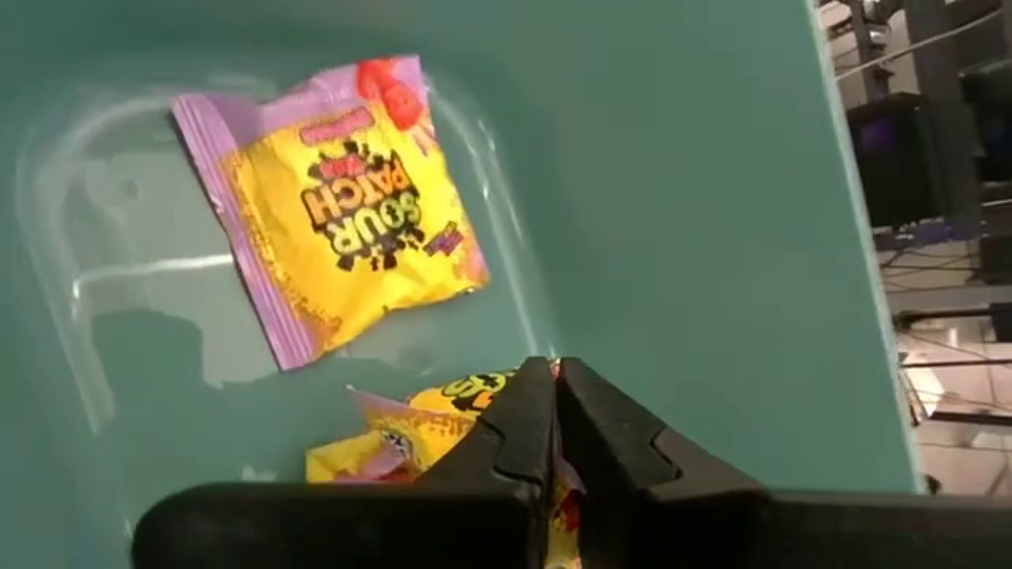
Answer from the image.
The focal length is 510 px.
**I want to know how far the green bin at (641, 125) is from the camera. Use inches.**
Approximately 6.5in

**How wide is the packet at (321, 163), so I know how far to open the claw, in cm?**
Approximately 7.4cm

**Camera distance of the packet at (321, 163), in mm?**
Approximately 154mm

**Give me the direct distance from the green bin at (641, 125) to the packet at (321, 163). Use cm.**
Approximately 10.1cm

